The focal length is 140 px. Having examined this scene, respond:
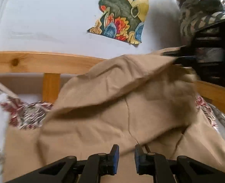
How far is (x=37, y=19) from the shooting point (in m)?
0.348

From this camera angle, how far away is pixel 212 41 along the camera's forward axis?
0.156 m

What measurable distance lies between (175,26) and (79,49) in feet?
1.710

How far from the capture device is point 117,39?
51.0cm

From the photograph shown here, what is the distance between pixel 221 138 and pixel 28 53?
1.761 ft

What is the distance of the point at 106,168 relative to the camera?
3.44 inches

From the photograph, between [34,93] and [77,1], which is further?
[77,1]

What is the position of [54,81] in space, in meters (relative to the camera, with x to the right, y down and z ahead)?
(-0.152, -0.031, 0.356)

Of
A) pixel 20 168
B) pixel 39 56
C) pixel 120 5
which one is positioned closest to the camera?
pixel 20 168

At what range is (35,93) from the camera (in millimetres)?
350

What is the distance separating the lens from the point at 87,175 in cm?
6.8

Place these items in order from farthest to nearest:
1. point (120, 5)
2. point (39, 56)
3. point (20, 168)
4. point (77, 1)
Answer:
point (120, 5) → point (77, 1) → point (39, 56) → point (20, 168)

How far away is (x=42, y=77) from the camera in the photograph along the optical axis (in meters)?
0.344

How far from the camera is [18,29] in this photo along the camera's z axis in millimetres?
324

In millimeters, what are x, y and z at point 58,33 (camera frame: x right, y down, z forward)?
(-168, -180, 395)

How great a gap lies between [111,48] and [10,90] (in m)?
0.354

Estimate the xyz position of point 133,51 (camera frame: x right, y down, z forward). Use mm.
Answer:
(79, -159, 556)

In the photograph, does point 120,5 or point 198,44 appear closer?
point 198,44

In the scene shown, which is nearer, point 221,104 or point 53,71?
point 53,71

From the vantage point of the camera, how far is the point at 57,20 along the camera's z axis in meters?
0.384

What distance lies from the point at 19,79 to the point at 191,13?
0.652 metres

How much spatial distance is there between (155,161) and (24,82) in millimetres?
365

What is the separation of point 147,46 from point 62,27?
0.356 metres
